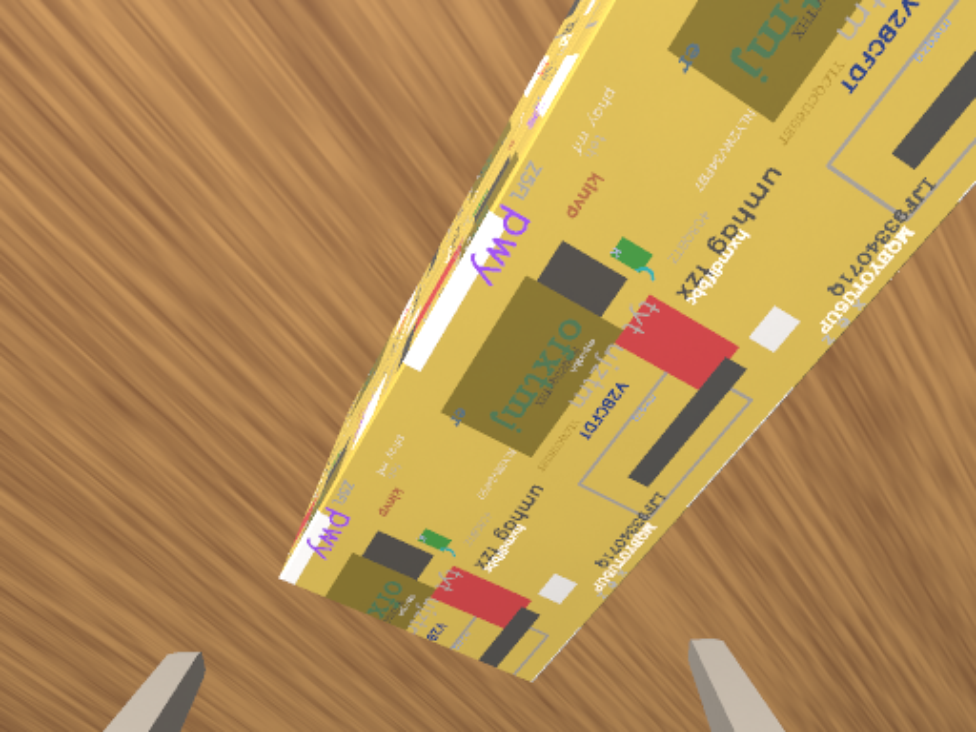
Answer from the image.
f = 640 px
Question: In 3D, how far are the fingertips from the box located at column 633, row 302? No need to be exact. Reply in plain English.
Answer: 0.08 metres from the fingertips.

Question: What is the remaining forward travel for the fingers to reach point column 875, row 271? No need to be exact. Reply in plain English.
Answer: Still 0.03 metres.

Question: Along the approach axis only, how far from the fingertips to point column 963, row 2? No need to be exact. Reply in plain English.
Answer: Around 0.02 metres forward.

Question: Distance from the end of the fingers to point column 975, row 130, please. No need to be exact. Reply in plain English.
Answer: About 0.14 metres.

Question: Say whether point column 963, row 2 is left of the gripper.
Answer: No.

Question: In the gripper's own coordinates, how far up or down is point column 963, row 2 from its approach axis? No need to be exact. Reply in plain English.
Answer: I'd say 0.12 metres up.

